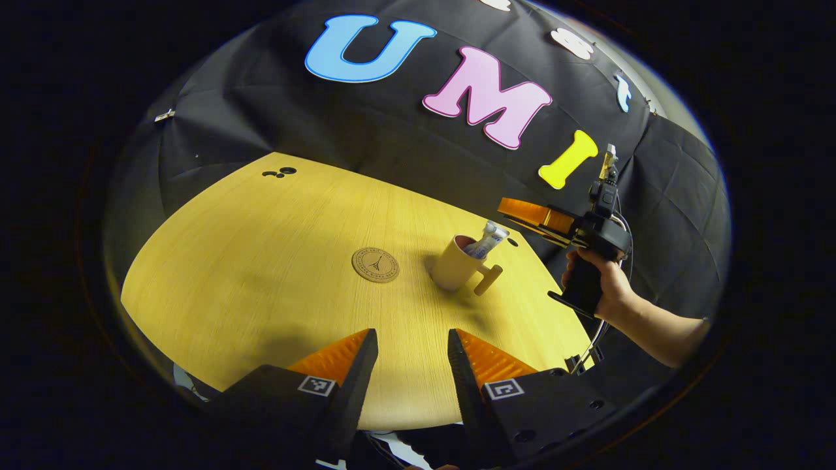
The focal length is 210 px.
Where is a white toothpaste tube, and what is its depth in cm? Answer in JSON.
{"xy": [494, 234], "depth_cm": 33.6}
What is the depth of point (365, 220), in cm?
47.7
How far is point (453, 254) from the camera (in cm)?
36.9
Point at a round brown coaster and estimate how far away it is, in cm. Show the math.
Pixel: (373, 262)
Opposite edges: (353, 253), (397, 275)
Size in the image = sqrt((397 - 353)^2 + (275 - 253)^2) = 49 px
Physical size: about 9.2 cm
Distance from the camera = focal length * physical size / size in the image = 210 * 9.2 / 49 = 39.4 cm
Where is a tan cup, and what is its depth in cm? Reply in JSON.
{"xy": [457, 266], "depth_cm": 37.4}
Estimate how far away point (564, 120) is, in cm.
47.6
